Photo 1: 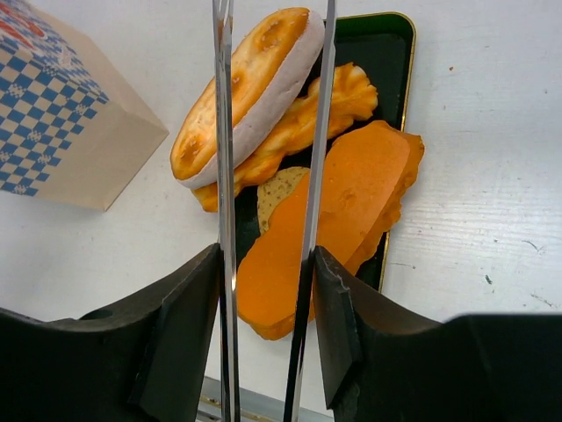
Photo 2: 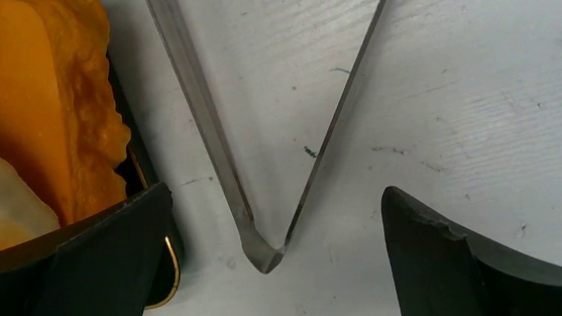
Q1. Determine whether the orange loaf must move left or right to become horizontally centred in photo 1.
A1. Left

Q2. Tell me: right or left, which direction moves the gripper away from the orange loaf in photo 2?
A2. Right

